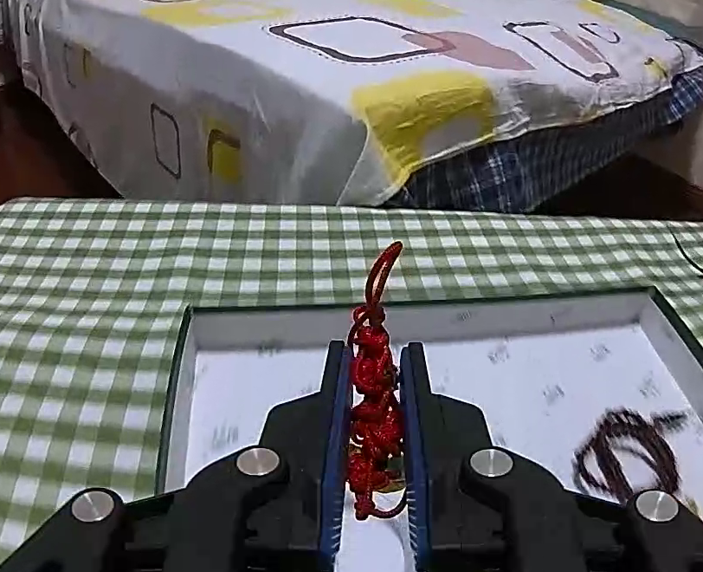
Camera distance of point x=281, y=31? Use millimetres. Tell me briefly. Roughly 686 millimeters.
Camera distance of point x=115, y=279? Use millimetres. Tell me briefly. Roughly 405 millimeters.
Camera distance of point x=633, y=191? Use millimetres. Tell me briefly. Roughly 1506 millimeters.
